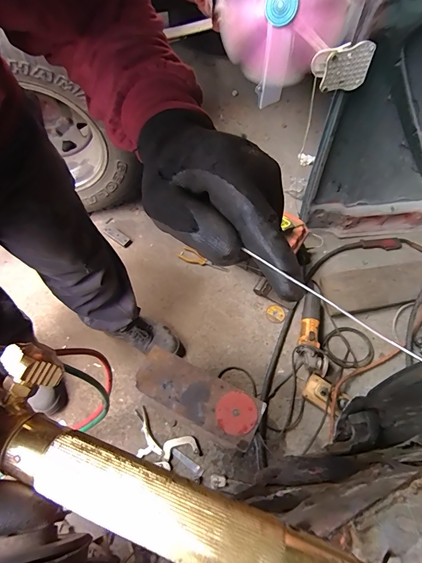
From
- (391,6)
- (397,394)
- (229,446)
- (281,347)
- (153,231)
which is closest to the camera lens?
(397,394)

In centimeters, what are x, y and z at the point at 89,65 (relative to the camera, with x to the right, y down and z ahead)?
(-11.2, -20.0, 31.3)

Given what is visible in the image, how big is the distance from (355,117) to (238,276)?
641 mm

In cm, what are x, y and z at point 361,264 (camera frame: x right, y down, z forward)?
(60.7, -6.9, 136.1)

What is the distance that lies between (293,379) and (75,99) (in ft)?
3.531

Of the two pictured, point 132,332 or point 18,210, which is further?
point 132,332

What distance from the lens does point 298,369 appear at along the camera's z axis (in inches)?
44.75

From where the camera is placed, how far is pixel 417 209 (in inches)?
53.36

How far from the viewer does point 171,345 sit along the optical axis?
1.091 m

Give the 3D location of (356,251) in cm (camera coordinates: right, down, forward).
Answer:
(59.1, -12.3, 137.5)

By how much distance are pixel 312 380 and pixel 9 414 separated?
106.1cm

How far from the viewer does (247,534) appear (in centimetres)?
12.7

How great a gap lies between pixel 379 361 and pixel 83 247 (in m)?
1.038

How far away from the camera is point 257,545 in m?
0.125

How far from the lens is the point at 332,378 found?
3.636ft

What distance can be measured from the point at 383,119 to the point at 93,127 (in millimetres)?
893

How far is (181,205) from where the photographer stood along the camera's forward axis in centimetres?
20.4

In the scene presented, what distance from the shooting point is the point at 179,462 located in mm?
1001

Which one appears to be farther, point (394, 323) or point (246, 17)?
point (394, 323)

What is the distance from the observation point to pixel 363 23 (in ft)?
2.622

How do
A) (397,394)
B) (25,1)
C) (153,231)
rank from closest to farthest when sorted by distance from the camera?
(25,1) < (397,394) < (153,231)

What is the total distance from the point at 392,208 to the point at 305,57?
711mm
